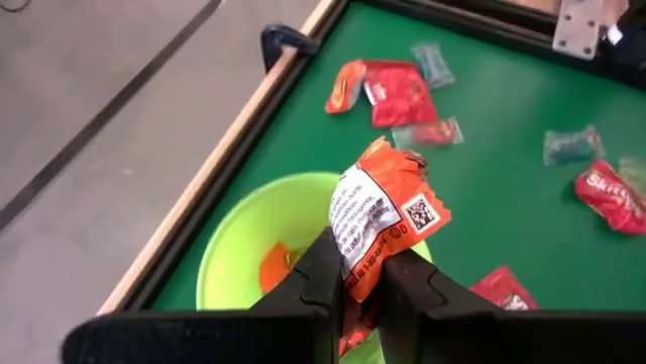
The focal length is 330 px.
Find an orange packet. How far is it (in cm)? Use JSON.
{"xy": [389, 211], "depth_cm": 8.1}
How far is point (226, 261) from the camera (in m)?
0.22
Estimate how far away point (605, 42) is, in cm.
40.9
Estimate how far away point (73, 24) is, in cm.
172.5
